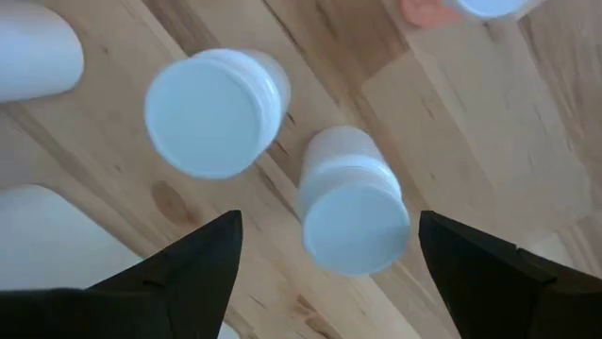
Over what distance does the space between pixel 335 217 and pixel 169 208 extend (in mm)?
120

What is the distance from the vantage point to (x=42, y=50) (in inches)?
5.00

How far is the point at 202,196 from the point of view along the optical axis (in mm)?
176

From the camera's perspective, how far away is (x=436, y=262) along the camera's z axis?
3.69 inches

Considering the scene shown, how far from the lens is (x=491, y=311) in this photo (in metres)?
0.071

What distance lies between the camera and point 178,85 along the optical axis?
8.5cm

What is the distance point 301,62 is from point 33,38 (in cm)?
11.0

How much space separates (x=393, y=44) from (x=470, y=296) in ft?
0.369

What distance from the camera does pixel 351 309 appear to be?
0.659ft

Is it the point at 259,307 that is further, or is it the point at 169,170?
the point at 259,307

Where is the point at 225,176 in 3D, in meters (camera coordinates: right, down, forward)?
(-0.023, 0.002, 0.095)

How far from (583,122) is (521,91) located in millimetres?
38

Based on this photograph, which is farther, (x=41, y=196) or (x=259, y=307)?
(x=259, y=307)

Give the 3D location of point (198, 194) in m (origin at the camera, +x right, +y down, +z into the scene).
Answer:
(-0.058, 0.015, 0.175)

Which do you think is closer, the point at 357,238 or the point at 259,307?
the point at 357,238

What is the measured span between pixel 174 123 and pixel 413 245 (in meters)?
0.152

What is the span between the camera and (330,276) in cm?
19.2

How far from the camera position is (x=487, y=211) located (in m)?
0.172

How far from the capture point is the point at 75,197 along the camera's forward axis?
179 mm

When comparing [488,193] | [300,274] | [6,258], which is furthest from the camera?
[300,274]

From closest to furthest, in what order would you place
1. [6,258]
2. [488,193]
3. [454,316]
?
[454,316] < [6,258] < [488,193]

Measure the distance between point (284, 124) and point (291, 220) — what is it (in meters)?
0.057

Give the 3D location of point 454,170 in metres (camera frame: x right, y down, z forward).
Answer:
(0.083, 0.001, 0.164)
